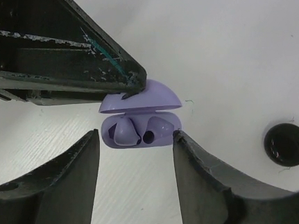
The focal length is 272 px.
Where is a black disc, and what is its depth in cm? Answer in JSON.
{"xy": [286, 144], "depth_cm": 29.8}
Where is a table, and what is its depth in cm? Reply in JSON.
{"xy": [264, 21], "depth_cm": 34.1}
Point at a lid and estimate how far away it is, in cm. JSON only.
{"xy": [141, 97], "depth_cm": 14.5}
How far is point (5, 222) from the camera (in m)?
0.050
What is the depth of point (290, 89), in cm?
32.6
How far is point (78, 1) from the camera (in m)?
0.348
